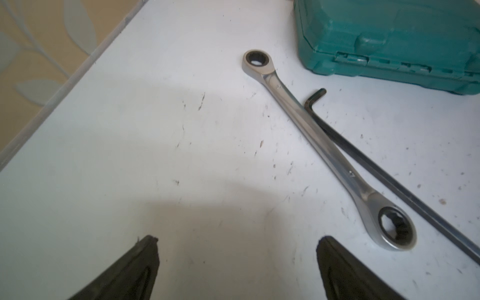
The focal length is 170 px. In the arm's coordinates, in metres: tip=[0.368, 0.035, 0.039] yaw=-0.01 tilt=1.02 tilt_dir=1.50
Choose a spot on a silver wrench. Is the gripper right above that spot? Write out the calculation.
Silver wrench: at (395, 236)
Going straight down, the gripper lands at: (235, 247)
Offset right in the image ≈ 0.126 m
Offset up in the image ≈ 0.006 m
Image right, in the arm's axes = (cos(yaw), sin(yaw)) = (cos(-0.01), sin(-0.01)) = (1.000, -0.010)
Image up, in the arm's axes = (-sin(yaw), cos(yaw)) = (0.010, 1.000)
Move = offset right * image right + offset up * image up = 0.126 * (1.000, -0.010) + 0.006 * (0.010, 1.000) = (0.126, 0.005) m
New position = tip + move = (0.368, 0.035) + (0.126, 0.005) = (0.494, 0.040) m
Distance to move = sqrt(0.126^2 + 0.005^2) = 0.126 m
Lined up (within 0.02 m)? 0.126 >= 0.02, so no
